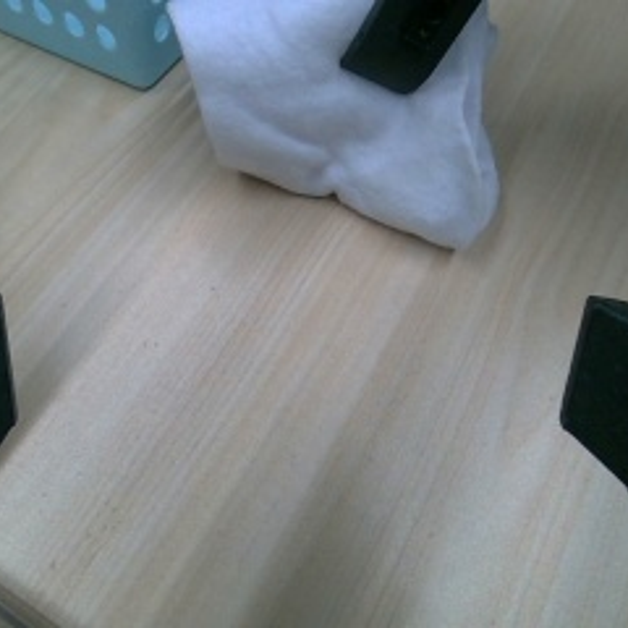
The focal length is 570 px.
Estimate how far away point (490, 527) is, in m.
0.148
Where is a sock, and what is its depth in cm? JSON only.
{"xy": [349, 134], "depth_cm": 17.4}
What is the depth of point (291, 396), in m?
0.166
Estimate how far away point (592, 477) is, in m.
0.154
